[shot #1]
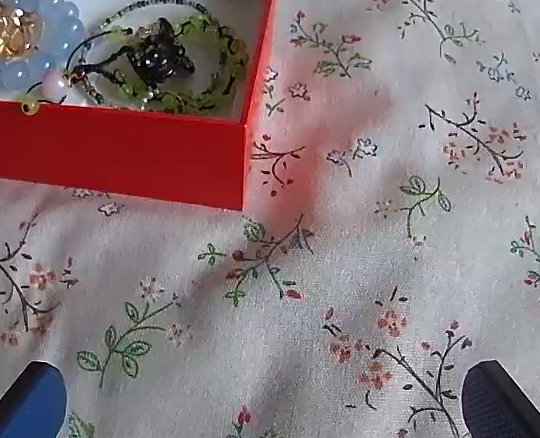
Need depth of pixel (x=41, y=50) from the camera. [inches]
6.9

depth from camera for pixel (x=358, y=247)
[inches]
7.1

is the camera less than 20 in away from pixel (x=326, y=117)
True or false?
true

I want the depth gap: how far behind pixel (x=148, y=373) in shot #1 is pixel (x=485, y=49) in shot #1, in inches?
2.9

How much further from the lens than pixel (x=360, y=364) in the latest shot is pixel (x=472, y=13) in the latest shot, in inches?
3.2

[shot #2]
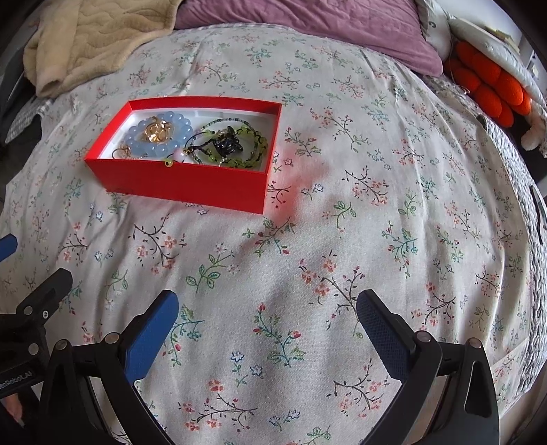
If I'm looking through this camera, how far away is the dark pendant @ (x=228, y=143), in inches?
6.6

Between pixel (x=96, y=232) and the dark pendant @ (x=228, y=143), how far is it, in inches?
6.4

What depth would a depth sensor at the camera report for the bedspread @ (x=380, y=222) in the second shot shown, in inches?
7.5

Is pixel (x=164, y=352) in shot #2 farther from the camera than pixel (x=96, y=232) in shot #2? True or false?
false

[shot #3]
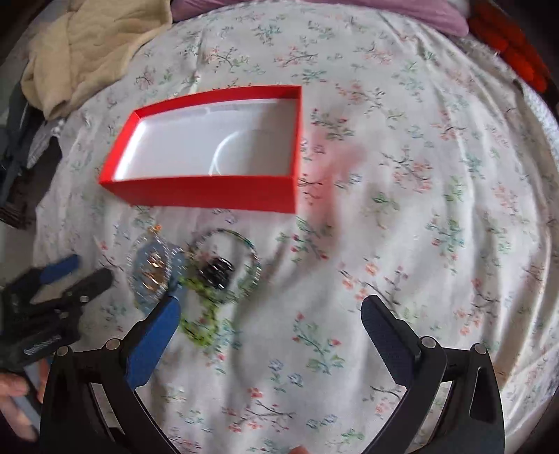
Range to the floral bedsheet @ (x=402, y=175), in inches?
6.4

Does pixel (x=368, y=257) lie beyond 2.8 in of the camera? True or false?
true

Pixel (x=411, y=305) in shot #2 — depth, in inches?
6.2

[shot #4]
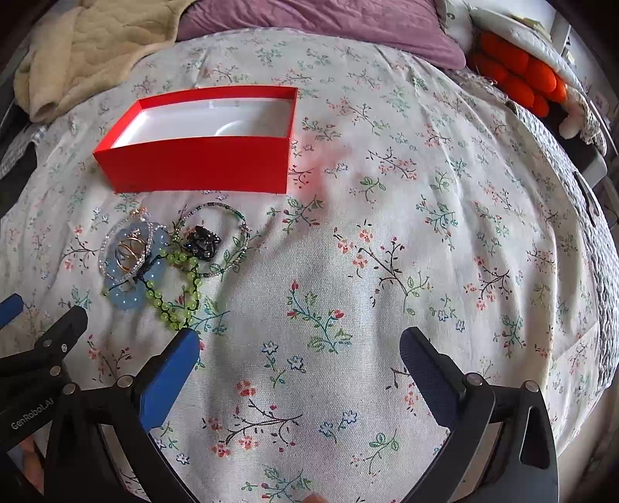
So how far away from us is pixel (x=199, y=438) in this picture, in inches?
4.1

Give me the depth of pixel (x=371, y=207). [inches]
7.2

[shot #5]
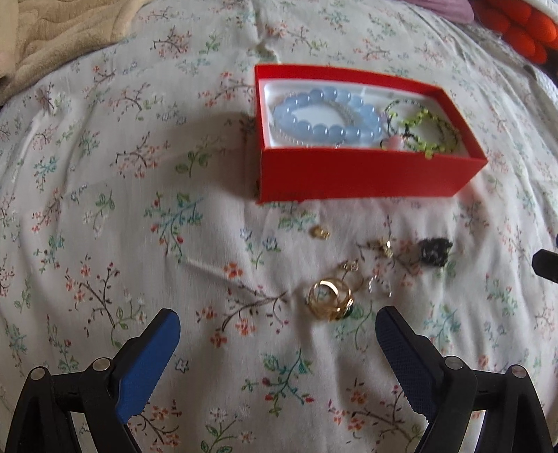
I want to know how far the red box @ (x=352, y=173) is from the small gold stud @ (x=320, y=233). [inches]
1.8

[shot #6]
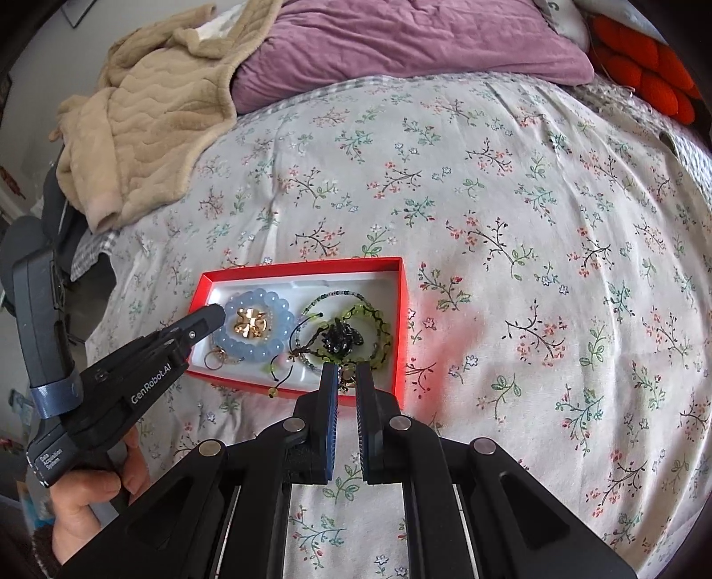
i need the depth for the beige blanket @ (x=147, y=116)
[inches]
17.1

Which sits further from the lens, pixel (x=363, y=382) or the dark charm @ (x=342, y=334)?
dark charm @ (x=342, y=334)

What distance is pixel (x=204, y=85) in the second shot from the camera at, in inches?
10.6

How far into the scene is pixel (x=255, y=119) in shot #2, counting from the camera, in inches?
7.4

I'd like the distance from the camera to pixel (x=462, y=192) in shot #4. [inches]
8.2

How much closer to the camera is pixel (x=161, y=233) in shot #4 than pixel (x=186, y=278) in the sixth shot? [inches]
5.6

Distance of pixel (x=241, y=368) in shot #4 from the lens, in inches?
5.2

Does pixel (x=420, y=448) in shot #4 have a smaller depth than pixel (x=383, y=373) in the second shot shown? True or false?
true

